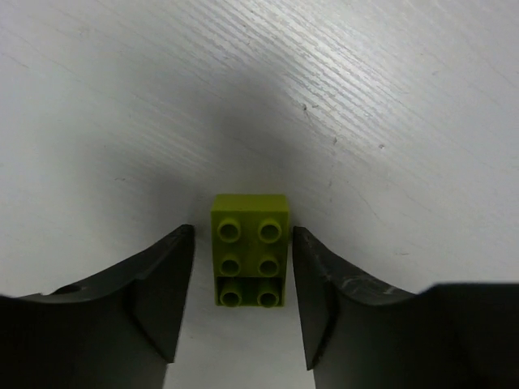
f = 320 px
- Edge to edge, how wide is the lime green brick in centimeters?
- 3.1 centimeters
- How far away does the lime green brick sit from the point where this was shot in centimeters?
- 12.9 centimeters
